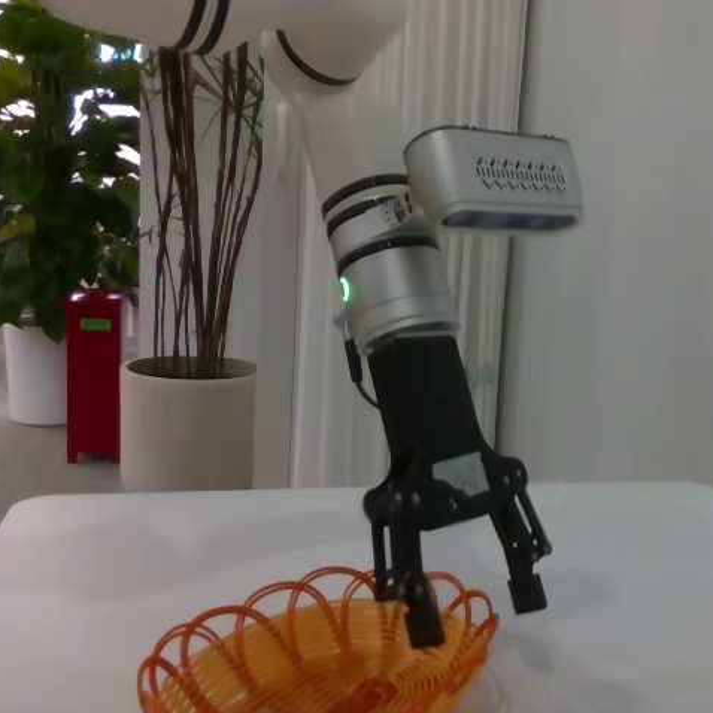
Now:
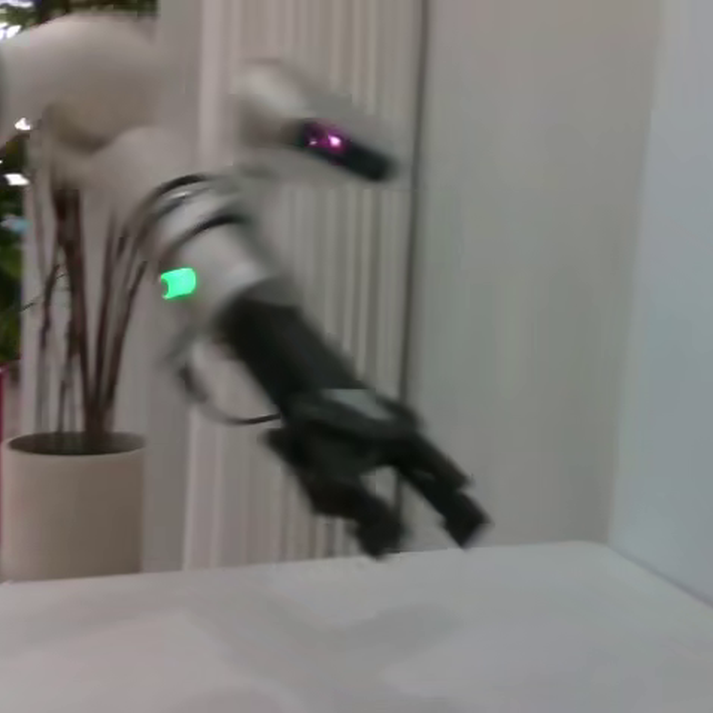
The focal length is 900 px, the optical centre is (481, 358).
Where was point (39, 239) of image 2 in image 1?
[154, 169]
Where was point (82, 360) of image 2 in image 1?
[196, 288]
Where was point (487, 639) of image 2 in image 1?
[597, 573]
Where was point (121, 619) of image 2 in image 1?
[243, 535]
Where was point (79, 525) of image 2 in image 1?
[194, 446]
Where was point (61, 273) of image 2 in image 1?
[176, 203]
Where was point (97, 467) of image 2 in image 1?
[210, 391]
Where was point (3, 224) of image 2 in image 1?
[119, 154]
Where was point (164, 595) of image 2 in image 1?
[283, 515]
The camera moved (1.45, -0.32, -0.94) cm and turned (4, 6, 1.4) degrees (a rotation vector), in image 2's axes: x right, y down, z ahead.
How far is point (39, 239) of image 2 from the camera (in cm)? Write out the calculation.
Match in image 1: (154, 169)
Lens distortion: small
Without the rotation = (154, 169) rotated by (-4, -6, -1.4) degrees = (43, 236)
Parallax in x = 43 − 39 = 4 px, too small to triangulate
Estimated depth ≈ 236.3 cm
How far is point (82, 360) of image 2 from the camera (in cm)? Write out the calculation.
Match in image 1: (196, 288)
Lens distortion: small
Without the rotation = (196, 288) rotated by (-4, -6, -1.4) degrees = (88, 358)
Parallax in x = 88 − 82 = 6 px, too small to triangulate
Estimated depth ≈ 223.9 cm
